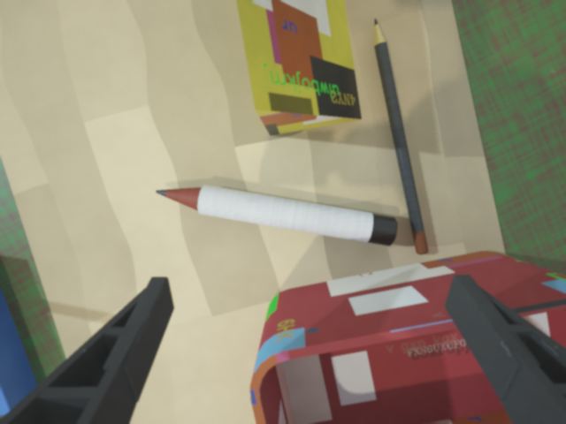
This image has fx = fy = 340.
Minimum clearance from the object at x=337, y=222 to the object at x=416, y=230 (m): 0.01 meters
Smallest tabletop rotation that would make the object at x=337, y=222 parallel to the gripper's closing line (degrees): 10 degrees
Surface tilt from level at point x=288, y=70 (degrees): 53 degrees
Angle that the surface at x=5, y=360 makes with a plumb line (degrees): 0 degrees
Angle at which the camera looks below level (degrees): 84 degrees
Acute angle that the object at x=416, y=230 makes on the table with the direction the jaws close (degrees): 77 degrees
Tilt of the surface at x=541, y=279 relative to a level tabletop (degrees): 90 degrees
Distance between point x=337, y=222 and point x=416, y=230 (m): 0.05 meters
